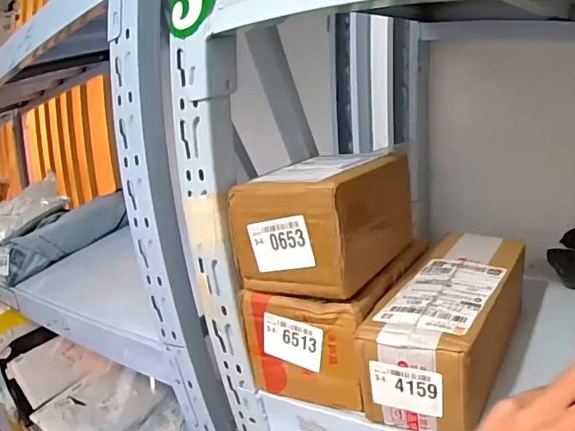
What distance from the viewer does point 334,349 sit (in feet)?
1.298

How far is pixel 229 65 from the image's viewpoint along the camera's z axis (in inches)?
16.12

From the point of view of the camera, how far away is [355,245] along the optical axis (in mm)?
386

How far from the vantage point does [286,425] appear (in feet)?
1.480

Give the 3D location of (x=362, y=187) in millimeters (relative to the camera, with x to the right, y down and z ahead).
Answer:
(57, -21, 389)

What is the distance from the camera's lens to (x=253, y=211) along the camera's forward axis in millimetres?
405

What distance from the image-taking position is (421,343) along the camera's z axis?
1.092 ft

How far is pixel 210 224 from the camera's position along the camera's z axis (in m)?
0.431

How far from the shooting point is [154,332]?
0.552 m

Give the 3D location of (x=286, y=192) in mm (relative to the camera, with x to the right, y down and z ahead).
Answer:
(-1, -17, 382)

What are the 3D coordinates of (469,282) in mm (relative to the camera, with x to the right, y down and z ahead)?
(153, 56, 405)

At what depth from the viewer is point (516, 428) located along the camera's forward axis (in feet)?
0.729
